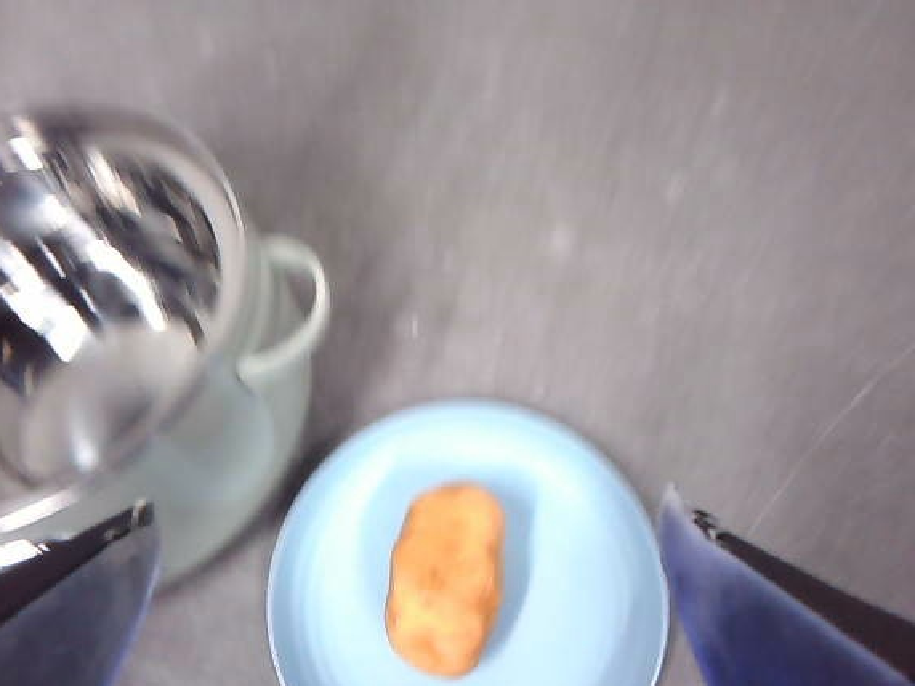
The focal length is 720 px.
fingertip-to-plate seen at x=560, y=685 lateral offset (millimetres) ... right: 72
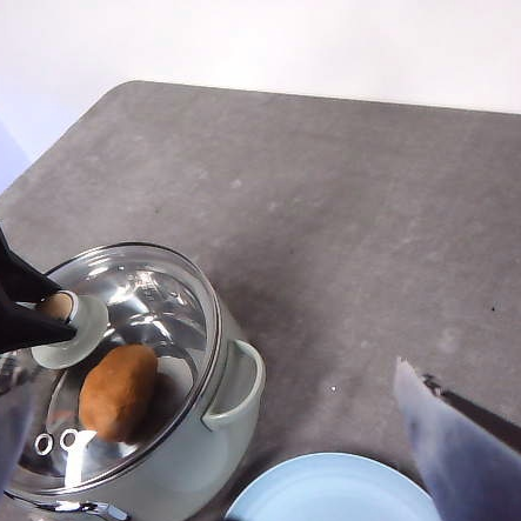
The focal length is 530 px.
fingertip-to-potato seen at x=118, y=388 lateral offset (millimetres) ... left: 89
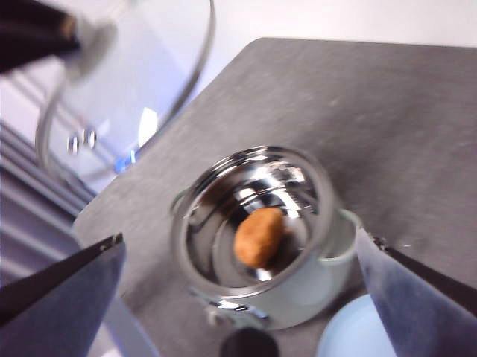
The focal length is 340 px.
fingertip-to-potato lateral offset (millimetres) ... right: 21
